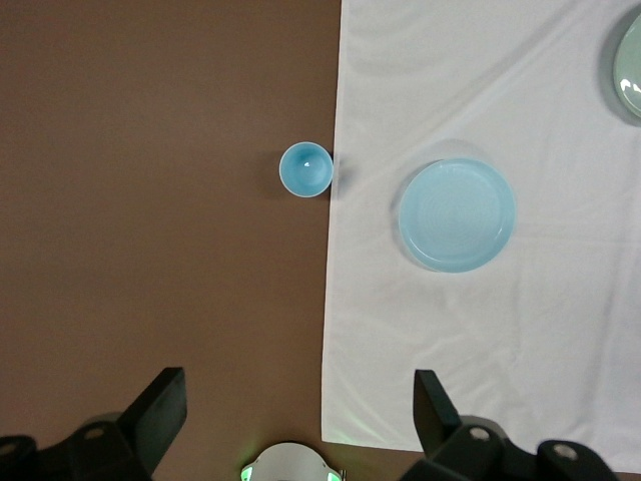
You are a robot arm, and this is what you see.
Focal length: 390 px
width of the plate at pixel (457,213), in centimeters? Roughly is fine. 19 centimeters
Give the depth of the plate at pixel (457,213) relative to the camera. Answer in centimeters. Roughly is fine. 63 centimeters
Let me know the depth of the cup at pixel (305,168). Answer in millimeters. 599 millimeters
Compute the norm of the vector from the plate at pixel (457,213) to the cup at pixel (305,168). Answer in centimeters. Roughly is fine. 25 centimeters
